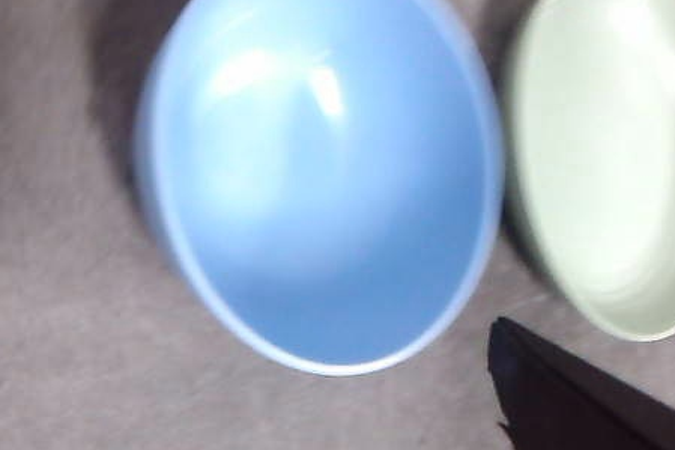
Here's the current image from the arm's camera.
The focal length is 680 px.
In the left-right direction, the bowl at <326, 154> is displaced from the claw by 0.033 metres to the right.
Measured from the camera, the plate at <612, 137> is 0.378 metres away.
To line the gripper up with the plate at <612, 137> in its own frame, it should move 0.204 metres to the right and 0.041 metres down.
